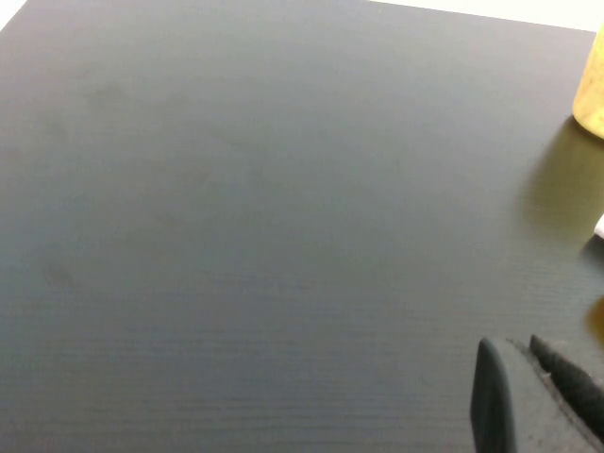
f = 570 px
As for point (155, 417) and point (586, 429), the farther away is point (155, 417).
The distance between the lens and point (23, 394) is 7 in.
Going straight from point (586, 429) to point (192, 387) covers 6 in.
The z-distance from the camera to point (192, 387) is 8 in.
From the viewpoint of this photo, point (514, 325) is 9 in away.
